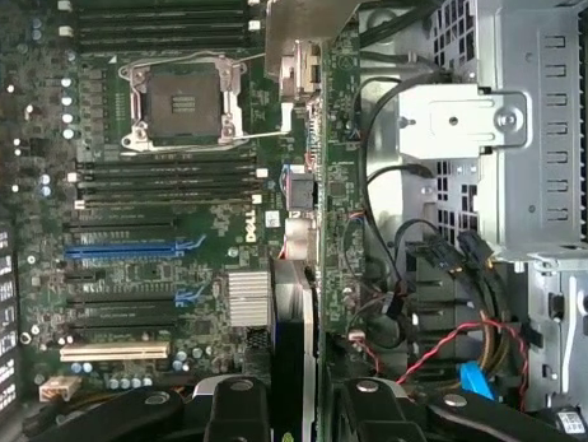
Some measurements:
Which one's nearer, the spot at pixel (502, 157) or the spot at pixel (181, 307)? Answer in JSON.
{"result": "spot at pixel (502, 157)"}
Tell me the distance from the viewpoint to the spot at pixel (484, 85). I need it in cm. Answer in JSON.
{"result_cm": 33.3}
I'm wondering how far the motherboard located at (159, 140) is from the spot at pixel (484, 85). I need it in cm. Answer in JSON.
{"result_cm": 24.5}
